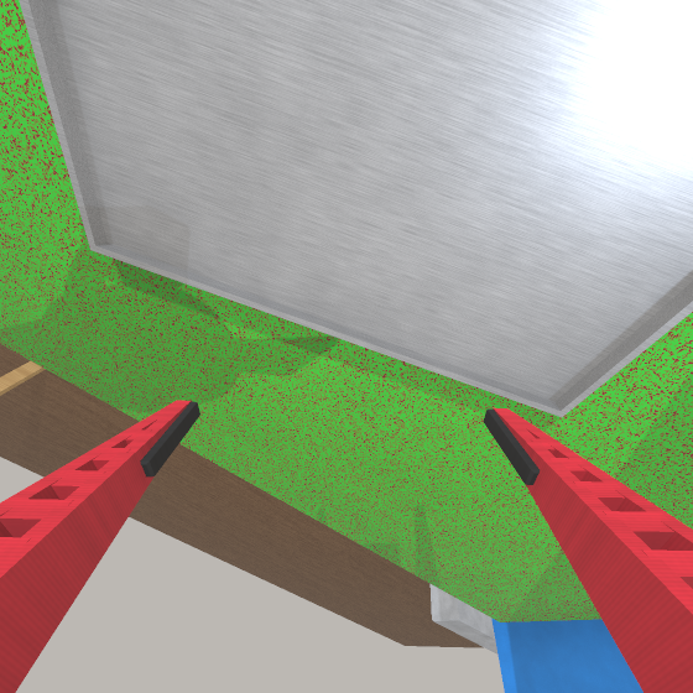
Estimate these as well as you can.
How far into the scene is the surface at column 498, row 76, counting from the camera (inches)?
Around 3.6 inches.

For this image, determine the depth of the tray at column 396, row 170. In inches, please.
I'd say 4.4 inches.

how far away is the surface at column 61, row 16 from the camera in this shot
In inches, please.
That's 4.1 inches.

Camera distance of the surface at column 608, row 677 (inches)?
Looks like 11.6 inches.

I'd like the distance from the camera to the surface at column 681, row 222. In inches, please.
Its depth is about 4.1 inches.

Could you estimate how far the surface at column 365, row 290 is from the camera (inches)?
The surface at column 365, row 290 sits about 5.6 inches away.

The surface at column 69, row 145 is how far from the camera (inches)?
That's 4.8 inches.

Guess how far the surface at column 626, row 468 is from the lens. In inches, please.
Estimated at 7.2 inches.

